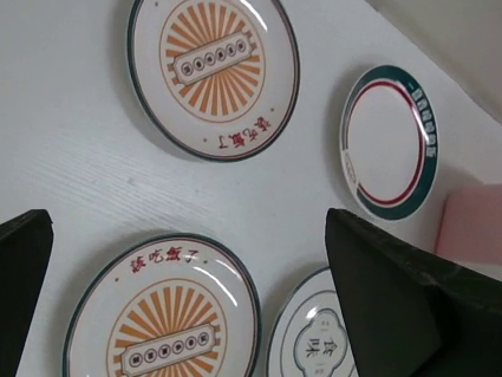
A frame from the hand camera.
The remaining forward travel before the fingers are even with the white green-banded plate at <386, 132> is 28.6 centimeters.
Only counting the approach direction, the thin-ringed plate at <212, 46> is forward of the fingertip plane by 25.9 centimeters.
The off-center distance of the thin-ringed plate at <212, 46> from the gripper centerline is 1.5 centimeters to the right.
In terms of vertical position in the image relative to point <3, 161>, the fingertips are further down.
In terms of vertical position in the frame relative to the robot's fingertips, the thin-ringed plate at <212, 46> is further up.
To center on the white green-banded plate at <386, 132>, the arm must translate right.
